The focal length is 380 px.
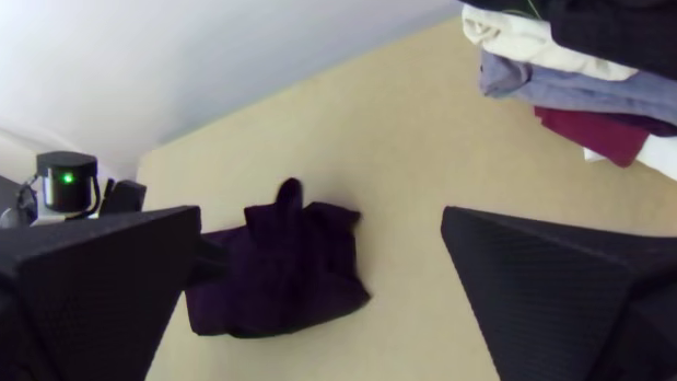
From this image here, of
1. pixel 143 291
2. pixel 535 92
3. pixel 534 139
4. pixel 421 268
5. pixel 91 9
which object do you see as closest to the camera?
pixel 143 291

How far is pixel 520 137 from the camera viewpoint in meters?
0.367

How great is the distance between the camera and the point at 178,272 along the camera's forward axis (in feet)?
0.298

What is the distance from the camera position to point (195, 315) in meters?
0.570

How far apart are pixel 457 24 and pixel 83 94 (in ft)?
2.682

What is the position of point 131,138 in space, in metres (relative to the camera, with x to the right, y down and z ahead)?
(-0.579, -0.126, 0.935)

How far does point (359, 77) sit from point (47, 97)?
793mm

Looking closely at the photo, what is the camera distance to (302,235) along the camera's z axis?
17.90 inches

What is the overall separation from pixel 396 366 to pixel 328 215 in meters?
0.197

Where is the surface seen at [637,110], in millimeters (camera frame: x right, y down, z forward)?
(221, -46, 207)

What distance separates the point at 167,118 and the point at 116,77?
185mm

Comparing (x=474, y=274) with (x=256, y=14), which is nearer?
(x=474, y=274)

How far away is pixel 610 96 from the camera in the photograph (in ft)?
0.718

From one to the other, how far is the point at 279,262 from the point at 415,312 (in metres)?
0.180

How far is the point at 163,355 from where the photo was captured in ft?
2.057

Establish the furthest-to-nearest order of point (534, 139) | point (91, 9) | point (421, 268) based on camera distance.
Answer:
point (91, 9)
point (421, 268)
point (534, 139)

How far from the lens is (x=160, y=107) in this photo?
80.0 centimetres

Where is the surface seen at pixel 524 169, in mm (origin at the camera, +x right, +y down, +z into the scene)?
(193, -16, 357)

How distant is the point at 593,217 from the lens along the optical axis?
301 millimetres

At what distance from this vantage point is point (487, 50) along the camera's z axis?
10.86 inches

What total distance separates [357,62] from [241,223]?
31.1 centimetres

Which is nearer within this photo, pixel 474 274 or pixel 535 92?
pixel 474 274
